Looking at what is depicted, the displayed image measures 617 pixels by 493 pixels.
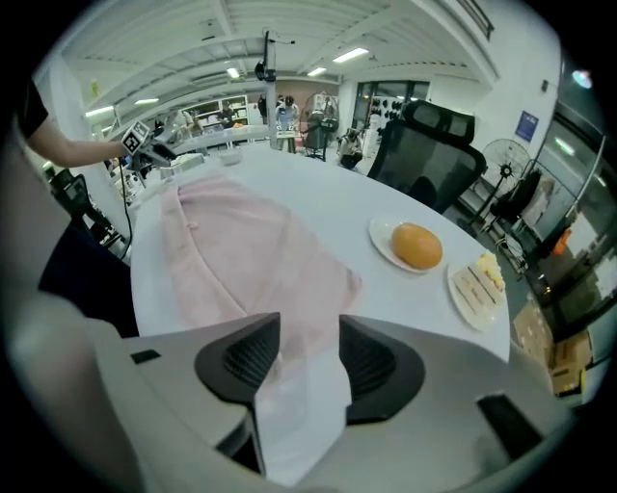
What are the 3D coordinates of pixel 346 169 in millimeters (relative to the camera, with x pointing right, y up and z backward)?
(140, 267, -499)

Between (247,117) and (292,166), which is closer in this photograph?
(292,166)

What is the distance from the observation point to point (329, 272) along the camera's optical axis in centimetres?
21.8

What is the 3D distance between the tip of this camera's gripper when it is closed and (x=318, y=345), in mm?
85

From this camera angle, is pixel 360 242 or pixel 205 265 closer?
pixel 205 265

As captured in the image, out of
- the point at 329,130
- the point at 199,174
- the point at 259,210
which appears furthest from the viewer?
the point at 329,130

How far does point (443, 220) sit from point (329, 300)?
16.20 inches

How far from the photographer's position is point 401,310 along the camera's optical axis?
17.8 centimetres

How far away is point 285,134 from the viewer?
8.013 ft

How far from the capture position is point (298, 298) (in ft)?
0.62

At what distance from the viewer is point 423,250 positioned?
7.70 inches

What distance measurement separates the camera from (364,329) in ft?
0.26

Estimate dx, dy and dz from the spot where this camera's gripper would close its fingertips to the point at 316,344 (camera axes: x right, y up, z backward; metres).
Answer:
(0.016, -0.069, -0.045)

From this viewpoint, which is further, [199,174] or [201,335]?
[199,174]

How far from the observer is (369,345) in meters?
0.07

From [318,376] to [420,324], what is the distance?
158 mm

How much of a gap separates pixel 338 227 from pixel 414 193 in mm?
583

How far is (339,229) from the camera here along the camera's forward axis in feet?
0.92

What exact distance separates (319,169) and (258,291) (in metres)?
0.45

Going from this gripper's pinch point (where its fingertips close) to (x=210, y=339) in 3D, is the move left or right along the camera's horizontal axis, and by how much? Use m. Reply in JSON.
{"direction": "left", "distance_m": 0.045}

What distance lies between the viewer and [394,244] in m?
0.24

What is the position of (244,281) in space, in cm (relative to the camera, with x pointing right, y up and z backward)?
(-9.5, -5.9, -20.0)

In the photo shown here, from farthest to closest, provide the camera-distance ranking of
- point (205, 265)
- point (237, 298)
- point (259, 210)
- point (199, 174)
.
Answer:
point (199, 174), point (259, 210), point (205, 265), point (237, 298)

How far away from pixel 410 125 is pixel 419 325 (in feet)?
2.85

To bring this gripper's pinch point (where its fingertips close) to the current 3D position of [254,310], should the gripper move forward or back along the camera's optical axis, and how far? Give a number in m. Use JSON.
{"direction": "forward", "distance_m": 0.067}

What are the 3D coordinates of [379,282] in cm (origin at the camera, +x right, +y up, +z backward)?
(10.9, -6.4, -20.8)

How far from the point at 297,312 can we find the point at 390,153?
868mm
